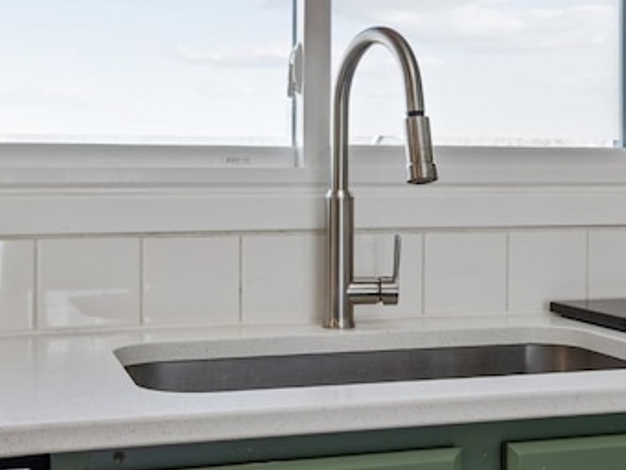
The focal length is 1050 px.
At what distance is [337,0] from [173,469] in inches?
36.5

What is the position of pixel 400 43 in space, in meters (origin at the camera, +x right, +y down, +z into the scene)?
(0.12, -0.27, 1.46)

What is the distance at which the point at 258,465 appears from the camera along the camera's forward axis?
105 cm

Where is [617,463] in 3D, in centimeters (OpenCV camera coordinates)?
(33, 25, 114)

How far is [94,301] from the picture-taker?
5.15 ft

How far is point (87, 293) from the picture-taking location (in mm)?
1567

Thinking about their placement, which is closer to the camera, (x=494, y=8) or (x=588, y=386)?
(x=588, y=386)

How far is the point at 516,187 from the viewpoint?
1.75m

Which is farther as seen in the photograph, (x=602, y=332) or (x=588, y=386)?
(x=602, y=332)

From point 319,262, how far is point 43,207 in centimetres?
42

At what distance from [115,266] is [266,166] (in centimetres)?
28

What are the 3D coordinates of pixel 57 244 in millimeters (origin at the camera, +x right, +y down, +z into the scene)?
(-369, 12, 1550)

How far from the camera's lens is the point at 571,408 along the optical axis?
1.12 metres

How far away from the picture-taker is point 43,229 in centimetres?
154

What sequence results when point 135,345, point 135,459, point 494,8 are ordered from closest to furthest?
point 135,459 < point 135,345 < point 494,8

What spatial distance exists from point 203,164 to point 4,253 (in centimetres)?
32

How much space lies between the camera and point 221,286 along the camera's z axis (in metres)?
1.62

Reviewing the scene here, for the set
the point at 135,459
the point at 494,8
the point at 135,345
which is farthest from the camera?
the point at 494,8

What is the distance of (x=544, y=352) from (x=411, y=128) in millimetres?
443

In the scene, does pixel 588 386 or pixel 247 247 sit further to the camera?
pixel 247 247

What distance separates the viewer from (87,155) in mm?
1606

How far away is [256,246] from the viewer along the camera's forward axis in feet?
5.35

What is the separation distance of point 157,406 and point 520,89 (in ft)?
3.34
